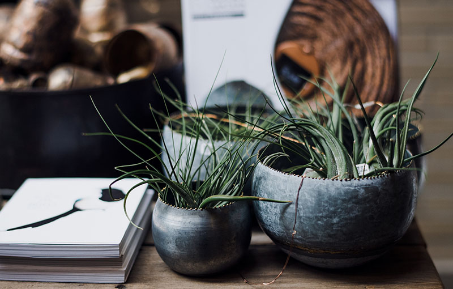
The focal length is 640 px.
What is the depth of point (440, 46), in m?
1.45
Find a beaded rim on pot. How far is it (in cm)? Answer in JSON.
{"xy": [326, 179], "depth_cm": 65.1}
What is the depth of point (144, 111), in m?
0.98
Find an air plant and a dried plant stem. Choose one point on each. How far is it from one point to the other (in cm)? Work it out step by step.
Air plant: pixel (184, 165), depth ≈ 81.4 cm
Dried plant stem: pixel (290, 243), depth ≈ 68.3 cm
Gap in the image plane ≈ 14.6 cm
Depth gap = 81.4 - 68.3 = 13.1 cm
Straight-line distance = sqrt(gap in the image plane^2 + depth gap^2) = sqrt(14.6^2 + 13.1^2) = 19.6 cm
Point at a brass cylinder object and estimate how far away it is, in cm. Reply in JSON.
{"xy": [141, 49], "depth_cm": 110.2}
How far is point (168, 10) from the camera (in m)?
1.40
